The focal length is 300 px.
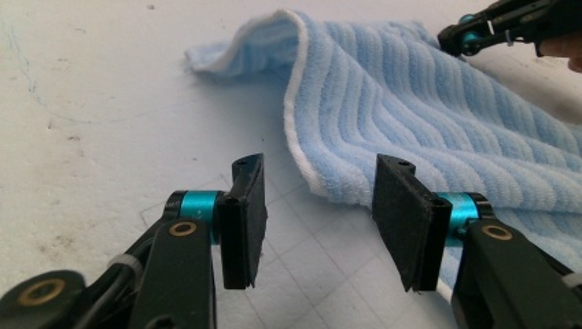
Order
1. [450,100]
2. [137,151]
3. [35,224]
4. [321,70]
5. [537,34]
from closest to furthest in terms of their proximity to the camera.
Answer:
[35,224] → [137,151] → [321,70] → [450,100] → [537,34]

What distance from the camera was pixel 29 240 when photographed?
0.356 feet

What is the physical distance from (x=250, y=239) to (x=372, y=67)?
159 millimetres

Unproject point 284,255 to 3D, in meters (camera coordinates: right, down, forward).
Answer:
(-0.002, 0.039, 0.126)

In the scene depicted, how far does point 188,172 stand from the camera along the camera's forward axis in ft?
0.47

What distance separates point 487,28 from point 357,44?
0.16 metres

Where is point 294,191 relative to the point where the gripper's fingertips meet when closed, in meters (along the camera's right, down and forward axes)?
(-0.008, 0.007, 0.036)

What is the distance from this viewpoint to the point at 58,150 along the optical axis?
13.4 cm

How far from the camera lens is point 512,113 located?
0.21 m

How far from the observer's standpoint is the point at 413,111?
0.20 meters

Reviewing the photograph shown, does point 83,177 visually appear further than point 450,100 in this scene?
No

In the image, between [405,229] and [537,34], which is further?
[537,34]

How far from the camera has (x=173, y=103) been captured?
170 millimetres

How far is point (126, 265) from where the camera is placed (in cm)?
6.3

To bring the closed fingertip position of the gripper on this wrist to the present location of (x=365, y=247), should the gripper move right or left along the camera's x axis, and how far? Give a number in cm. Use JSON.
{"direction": "right", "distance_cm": 2.4}

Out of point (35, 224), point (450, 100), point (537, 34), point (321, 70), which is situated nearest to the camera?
point (35, 224)

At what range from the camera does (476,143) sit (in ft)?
0.61

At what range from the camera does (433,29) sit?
13.21 inches

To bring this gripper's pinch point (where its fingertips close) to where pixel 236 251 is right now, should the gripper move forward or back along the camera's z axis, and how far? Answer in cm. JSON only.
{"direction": "back", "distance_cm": 3.9}

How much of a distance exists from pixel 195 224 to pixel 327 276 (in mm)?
75

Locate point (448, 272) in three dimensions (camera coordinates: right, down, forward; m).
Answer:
(0.062, 0.043, 0.116)

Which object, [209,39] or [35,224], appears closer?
[35,224]

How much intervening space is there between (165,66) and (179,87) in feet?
0.07

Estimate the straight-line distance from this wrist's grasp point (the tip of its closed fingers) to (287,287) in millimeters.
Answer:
44

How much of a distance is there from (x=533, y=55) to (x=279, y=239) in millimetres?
406

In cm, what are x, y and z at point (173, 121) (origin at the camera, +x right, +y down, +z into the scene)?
(-6.3, -2.3, 16.1)

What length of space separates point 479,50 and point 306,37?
194 mm
